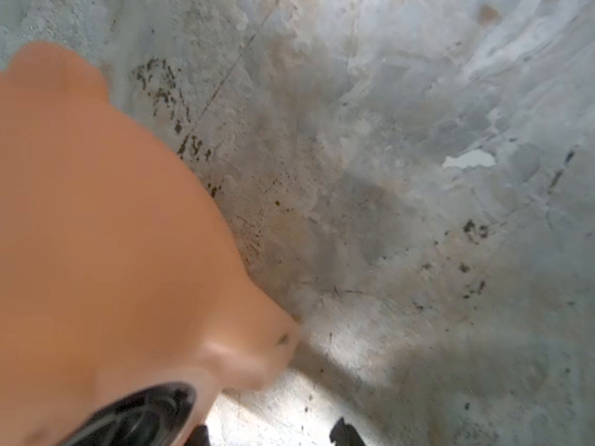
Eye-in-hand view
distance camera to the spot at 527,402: 10 centimetres
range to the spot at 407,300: 11 centimetres
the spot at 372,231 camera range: 11 centimetres
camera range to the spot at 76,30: 14 centimetres
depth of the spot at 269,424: 12 centimetres
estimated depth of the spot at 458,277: 10 centimetres
